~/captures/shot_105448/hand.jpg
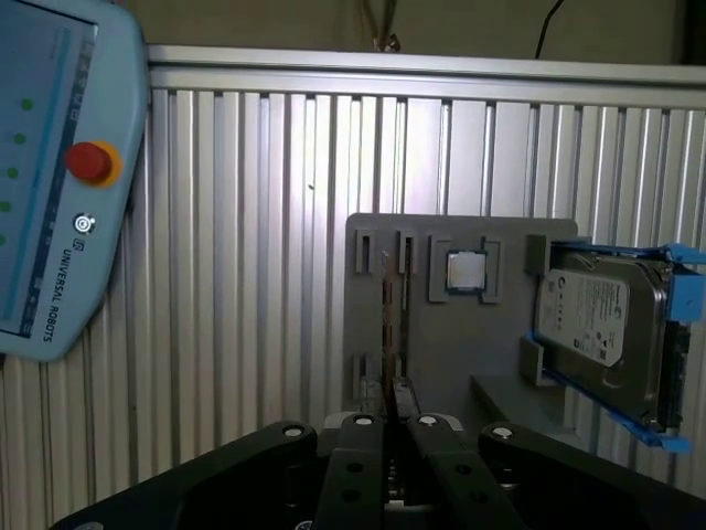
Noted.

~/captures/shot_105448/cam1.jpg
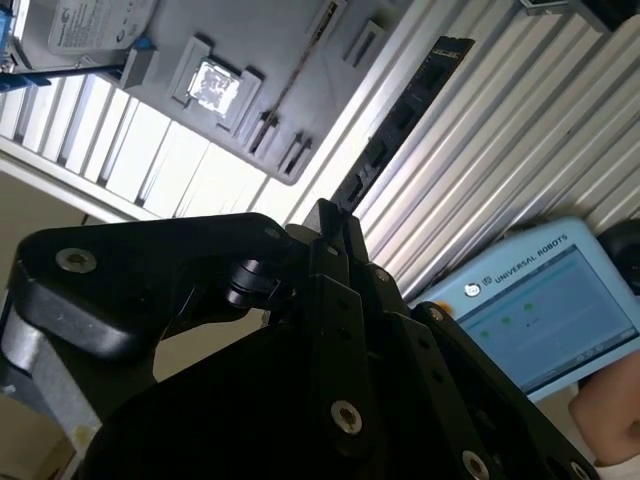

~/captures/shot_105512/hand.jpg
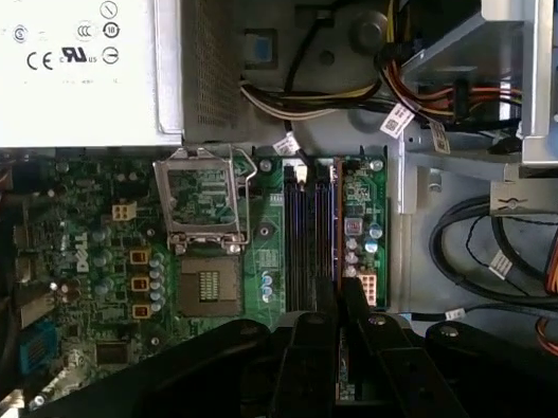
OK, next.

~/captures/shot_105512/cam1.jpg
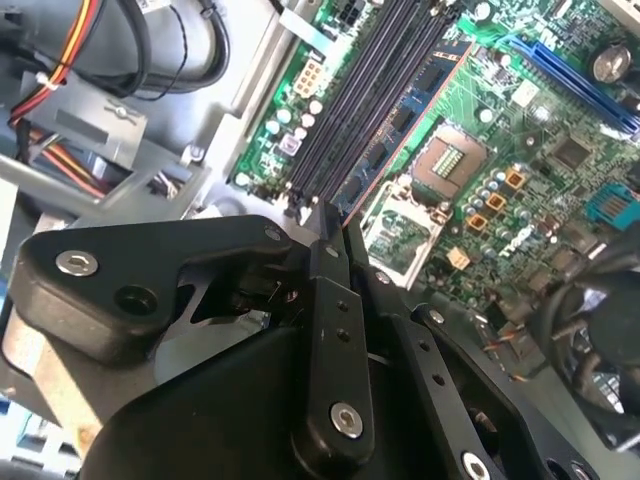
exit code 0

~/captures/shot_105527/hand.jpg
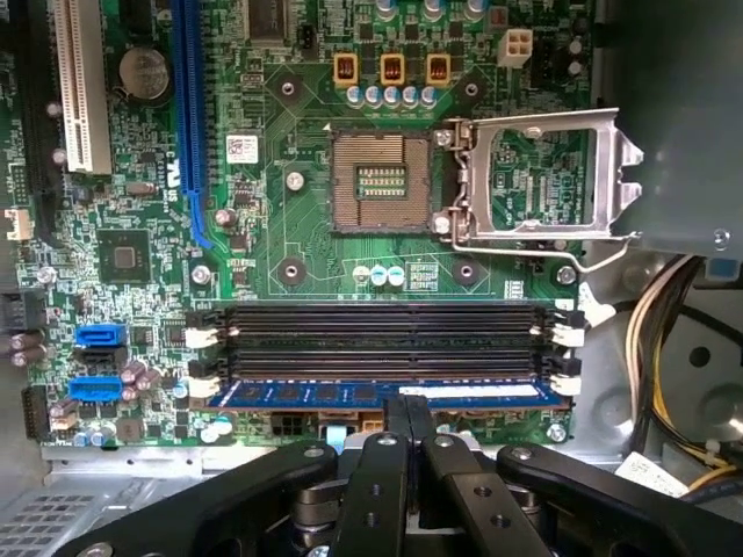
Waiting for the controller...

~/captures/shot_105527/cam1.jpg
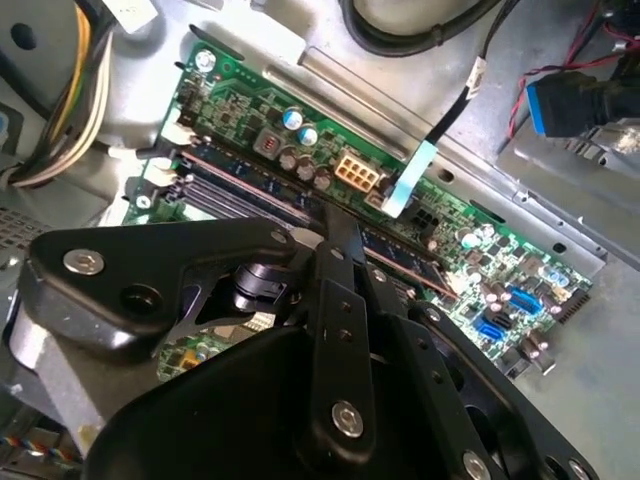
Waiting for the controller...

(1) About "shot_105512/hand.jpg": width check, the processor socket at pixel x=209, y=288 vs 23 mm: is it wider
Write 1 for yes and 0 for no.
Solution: 1
